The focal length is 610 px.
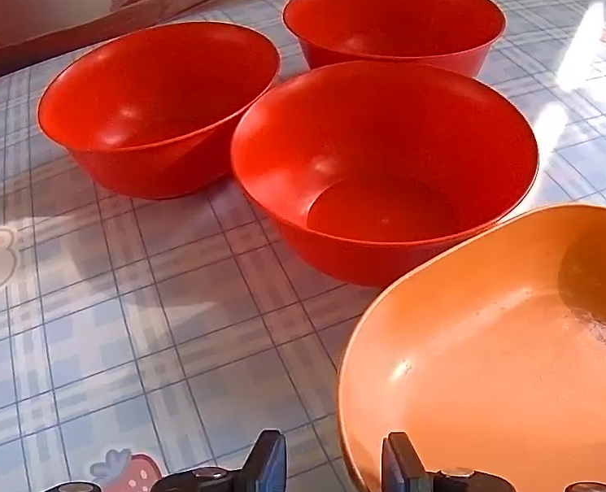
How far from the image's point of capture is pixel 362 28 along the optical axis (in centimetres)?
34.5

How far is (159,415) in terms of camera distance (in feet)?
0.684

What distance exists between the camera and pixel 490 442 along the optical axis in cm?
16.4

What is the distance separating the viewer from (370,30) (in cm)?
34.6

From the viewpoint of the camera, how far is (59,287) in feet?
0.837

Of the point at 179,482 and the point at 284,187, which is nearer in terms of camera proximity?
the point at 179,482

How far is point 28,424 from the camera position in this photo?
0.208 m

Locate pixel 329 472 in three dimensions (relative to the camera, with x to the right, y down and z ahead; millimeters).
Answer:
(8, 73, 189)

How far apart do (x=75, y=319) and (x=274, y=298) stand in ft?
0.278

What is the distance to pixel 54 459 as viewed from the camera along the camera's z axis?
197 millimetres

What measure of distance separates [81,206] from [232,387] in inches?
5.30

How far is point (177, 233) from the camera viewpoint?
27.2 centimetres

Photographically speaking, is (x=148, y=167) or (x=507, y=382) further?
(x=148, y=167)

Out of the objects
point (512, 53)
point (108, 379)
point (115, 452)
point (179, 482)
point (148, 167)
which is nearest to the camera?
point (179, 482)

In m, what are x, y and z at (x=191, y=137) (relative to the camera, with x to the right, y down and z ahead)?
(-0.045, -0.044, 0.239)

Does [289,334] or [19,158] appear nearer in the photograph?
[289,334]

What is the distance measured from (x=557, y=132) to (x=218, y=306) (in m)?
0.202

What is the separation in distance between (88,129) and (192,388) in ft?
0.496

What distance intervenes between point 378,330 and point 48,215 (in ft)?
0.643

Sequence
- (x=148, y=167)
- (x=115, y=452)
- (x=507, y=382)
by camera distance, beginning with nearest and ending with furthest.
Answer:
(x=507, y=382)
(x=115, y=452)
(x=148, y=167)

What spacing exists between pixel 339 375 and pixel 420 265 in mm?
52

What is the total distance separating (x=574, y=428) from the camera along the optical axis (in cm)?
16.6

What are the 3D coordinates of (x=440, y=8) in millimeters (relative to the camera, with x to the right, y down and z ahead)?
(79, -141, 335)
